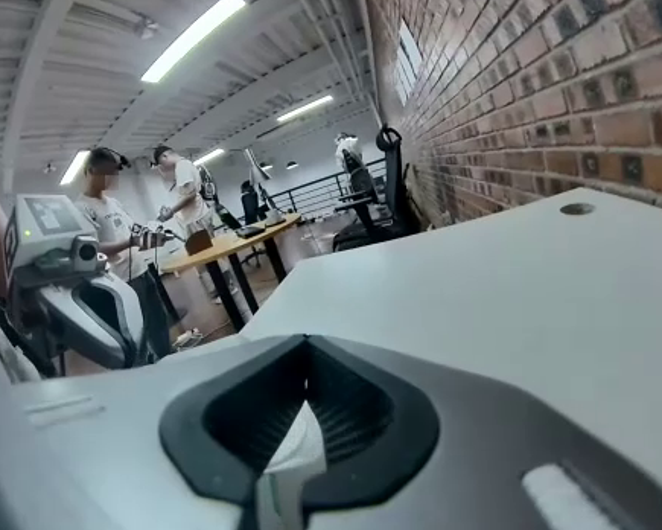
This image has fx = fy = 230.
Need the closer of the spot at (274, 153) and the spot at (349, 108) to the camera. The spot at (349, 108) is closest.
How do the spot at (440, 156) and the spot at (490, 124) compare, which is closer to the camera? I'd say the spot at (490, 124).
I want to know how far the spot at (294, 165) is from the camera. The depth is 4.2 m.
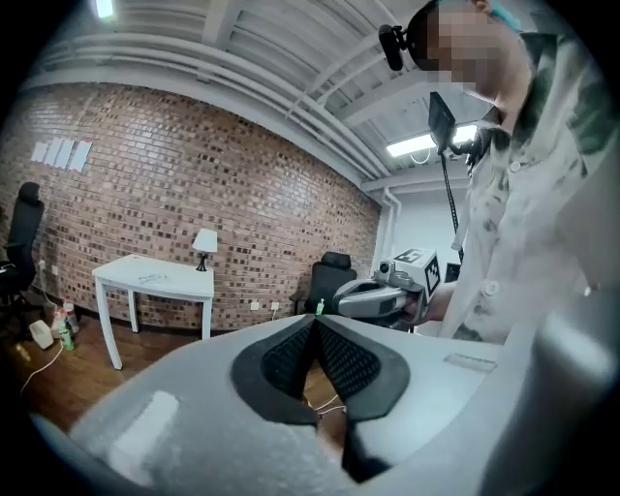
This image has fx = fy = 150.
Need the closer of the spot at (205, 228) and the spot at (375, 266) to the camera. The spot at (205, 228) is closest.
How do the spot at (212, 203) and the spot at (348, 192) compare, which is closer to the camera? I'd say the spot at (212, 203).
I want to know how far the spot at (277, 188) is from the camera. The depth is 1.5 m.
